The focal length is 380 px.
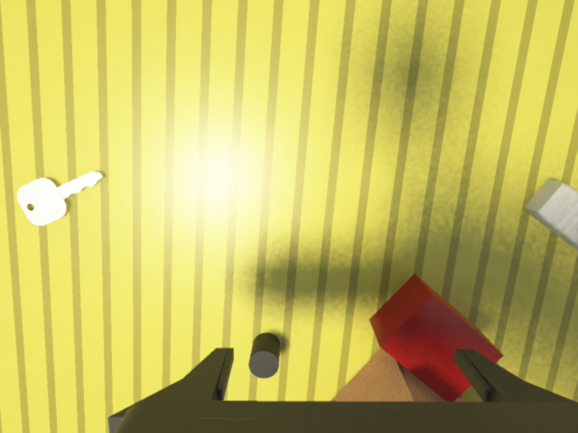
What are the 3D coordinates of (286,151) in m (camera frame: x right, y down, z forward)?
(-0.001, -0.033, 0.195)

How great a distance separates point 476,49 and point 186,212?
0.165 meters

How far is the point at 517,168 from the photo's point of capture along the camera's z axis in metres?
0.195

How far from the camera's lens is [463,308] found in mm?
211

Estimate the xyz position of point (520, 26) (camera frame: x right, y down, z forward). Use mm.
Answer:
(110, -90, 181)

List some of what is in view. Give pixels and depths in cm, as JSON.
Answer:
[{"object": "cap", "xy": [265, 355], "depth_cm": 19.7}, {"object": "key", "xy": [51, 197], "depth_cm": 19.9}, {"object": "block", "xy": [429, 336], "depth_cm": 18.3}]

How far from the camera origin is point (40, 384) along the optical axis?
0.225m

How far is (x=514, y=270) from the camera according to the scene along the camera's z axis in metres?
0.206

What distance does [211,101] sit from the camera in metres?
0.191

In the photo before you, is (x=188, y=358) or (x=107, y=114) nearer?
(x=107, y=114)

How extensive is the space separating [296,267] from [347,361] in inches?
2.49

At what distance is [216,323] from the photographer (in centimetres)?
21.5

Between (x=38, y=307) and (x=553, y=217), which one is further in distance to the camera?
(x=38, y=307)

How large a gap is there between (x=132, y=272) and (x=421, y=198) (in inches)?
6.32

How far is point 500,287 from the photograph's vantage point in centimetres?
20.8

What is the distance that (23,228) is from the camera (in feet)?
0.677

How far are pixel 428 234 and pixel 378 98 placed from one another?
0.246 feet
